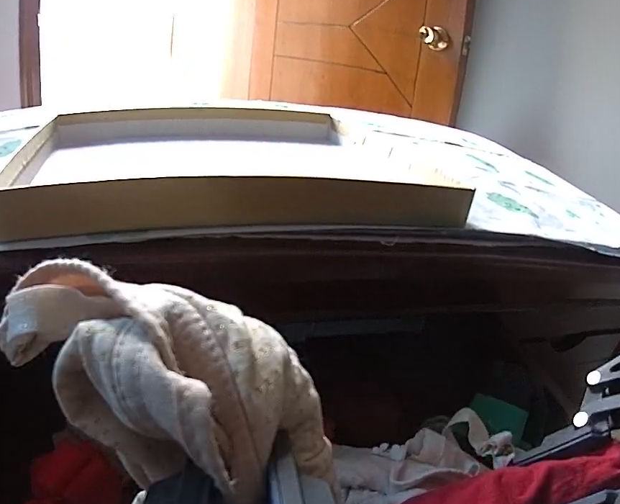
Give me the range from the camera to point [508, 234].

About 0.309 m.

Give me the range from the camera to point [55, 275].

About 0.104 m.

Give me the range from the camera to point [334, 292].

About 0.265 m.

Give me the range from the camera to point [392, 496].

About 0.204 m.

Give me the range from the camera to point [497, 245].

About 0.305 m.

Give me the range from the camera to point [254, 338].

About 0.114 m.

